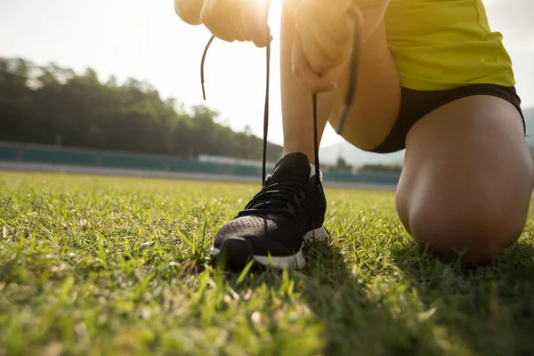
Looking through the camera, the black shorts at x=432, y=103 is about 73.5 cm away.
